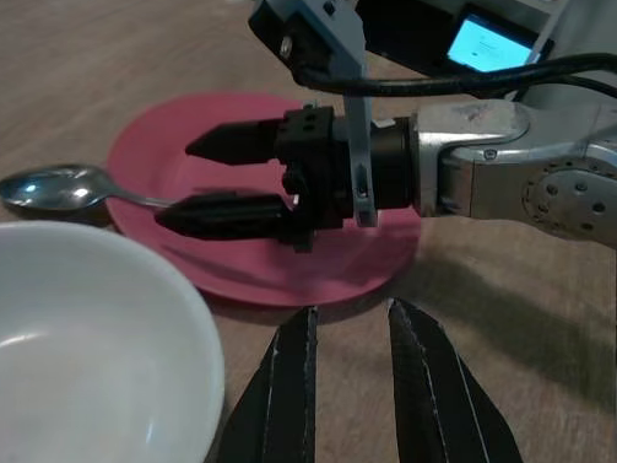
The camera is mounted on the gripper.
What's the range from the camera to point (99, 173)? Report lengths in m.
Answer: 0.308
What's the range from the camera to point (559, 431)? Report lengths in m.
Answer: 0.275
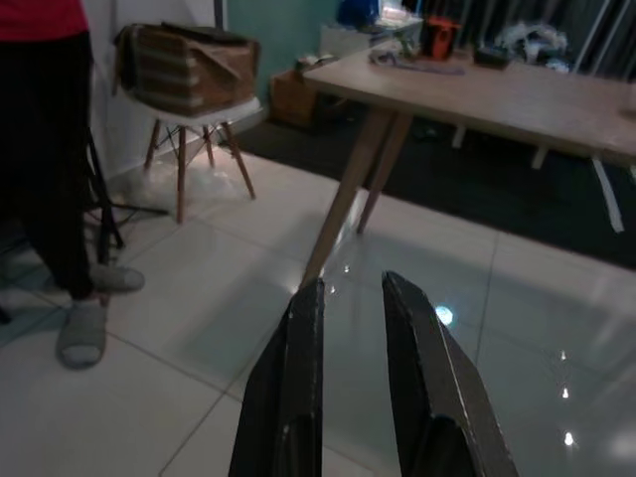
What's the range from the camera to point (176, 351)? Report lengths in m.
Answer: 1.015
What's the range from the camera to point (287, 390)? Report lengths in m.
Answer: 0.070
